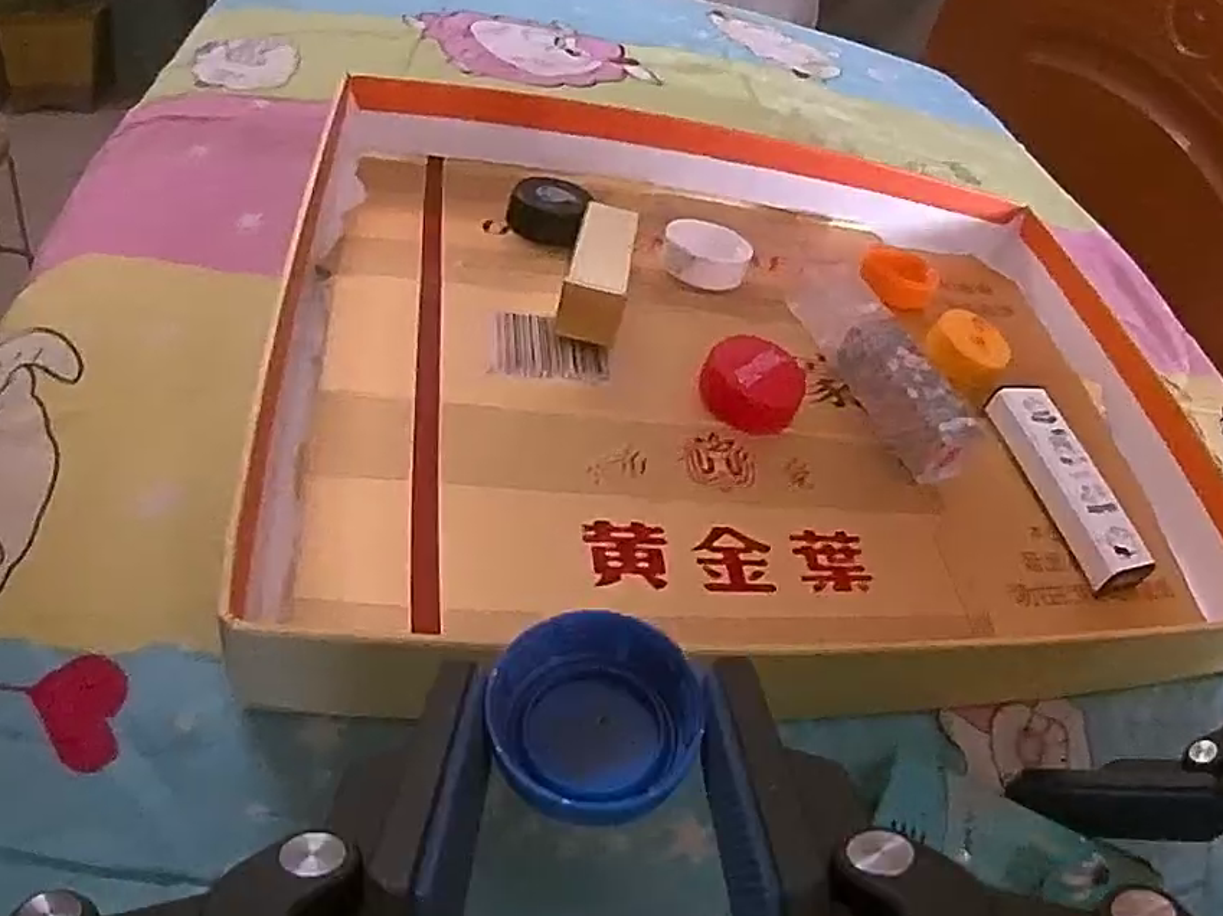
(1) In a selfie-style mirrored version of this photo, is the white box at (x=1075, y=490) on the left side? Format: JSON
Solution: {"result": "yes"}
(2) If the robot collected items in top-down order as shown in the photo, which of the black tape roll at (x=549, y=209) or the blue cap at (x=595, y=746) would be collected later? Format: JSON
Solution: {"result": "the blue cap"}
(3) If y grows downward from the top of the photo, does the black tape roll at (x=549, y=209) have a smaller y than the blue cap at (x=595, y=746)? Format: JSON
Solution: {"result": "yes"}
